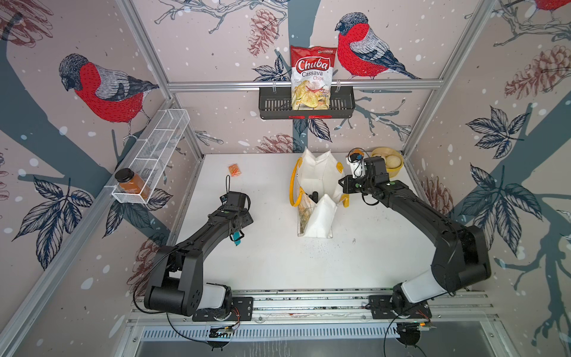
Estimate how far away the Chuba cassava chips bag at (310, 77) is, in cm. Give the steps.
Actual size ≈ 16.5 cm
Endpoints: (290, 77), (331, 77)
Size in pixels = 331 - 290 = 41 px
Focal length ≈ 220 px
Depth = focal length * actual size / size in pixels = 220 * 16.5 / 41 = 88.5 cm
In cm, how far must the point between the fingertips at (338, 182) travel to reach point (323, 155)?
13.0
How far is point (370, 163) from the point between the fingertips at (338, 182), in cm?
21.5
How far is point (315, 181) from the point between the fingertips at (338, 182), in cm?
22.2
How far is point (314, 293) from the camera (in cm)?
79.4
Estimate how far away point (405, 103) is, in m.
1.067
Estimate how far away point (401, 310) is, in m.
0.666
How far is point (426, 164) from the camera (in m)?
1.103
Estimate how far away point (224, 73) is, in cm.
93.0
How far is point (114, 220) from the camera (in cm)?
69.1
